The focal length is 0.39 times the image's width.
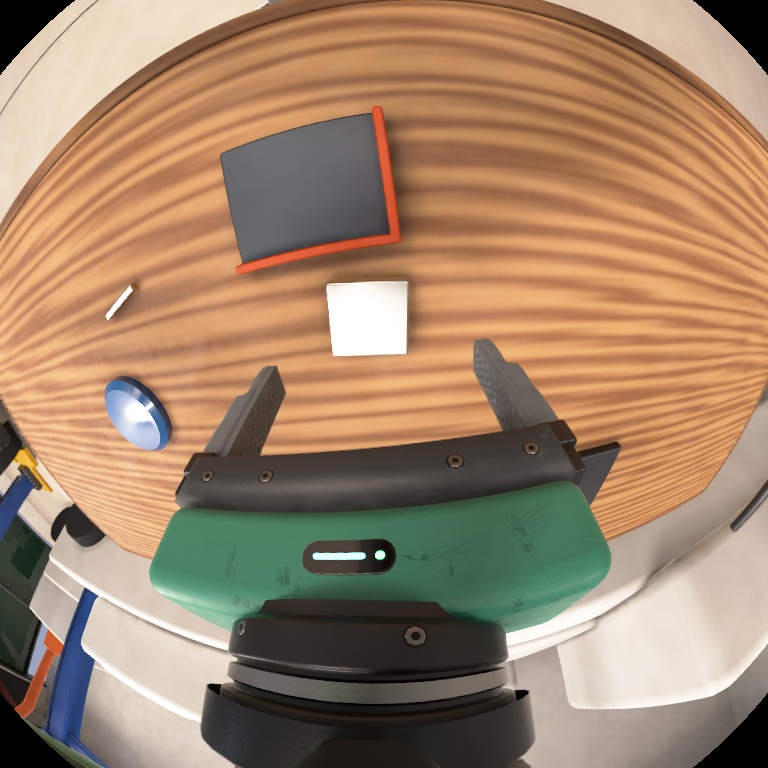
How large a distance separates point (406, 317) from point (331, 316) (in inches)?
2.18

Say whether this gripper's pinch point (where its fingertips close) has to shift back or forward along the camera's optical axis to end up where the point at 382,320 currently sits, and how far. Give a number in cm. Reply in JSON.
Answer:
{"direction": "forward", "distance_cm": 5.2}

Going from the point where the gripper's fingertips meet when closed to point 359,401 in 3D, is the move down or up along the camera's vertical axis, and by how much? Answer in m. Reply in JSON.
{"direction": "down", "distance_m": 0.026}

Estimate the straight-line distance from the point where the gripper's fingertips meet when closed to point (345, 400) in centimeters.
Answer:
11.6

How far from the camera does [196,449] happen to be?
313 mm

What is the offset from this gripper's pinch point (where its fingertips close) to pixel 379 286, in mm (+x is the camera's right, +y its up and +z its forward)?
(2, 59, 38)

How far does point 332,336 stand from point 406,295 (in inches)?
2.52

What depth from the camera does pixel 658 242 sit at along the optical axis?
0.178m

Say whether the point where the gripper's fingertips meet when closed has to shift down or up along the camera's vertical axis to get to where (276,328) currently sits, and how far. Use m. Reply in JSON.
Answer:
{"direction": "up", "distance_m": 0.037}

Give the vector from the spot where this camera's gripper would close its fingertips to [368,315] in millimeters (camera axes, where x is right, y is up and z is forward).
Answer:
(-6, 41, 49)

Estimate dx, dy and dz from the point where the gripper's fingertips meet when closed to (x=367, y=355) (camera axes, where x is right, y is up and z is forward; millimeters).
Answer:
(-8, 13, 68)

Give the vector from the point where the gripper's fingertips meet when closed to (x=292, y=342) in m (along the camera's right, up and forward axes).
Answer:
(-0.072, 0.026, 0.076)

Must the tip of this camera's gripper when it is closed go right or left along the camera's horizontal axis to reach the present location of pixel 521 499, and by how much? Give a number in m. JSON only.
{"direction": "right", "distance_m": 0.035}

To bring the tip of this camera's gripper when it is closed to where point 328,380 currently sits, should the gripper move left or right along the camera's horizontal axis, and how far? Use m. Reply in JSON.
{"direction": "left", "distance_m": 0.044}

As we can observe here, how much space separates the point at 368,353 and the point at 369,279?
0.058 m

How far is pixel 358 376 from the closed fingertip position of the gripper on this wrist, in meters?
0.097

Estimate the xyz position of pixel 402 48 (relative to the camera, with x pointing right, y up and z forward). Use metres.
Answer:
(0.013, 0.238, 0.112)

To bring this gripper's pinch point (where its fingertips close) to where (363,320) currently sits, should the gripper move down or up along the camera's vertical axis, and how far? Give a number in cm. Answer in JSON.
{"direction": "up", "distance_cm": 3.7}

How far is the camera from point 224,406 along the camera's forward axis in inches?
10.91

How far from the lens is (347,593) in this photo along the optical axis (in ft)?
0.148
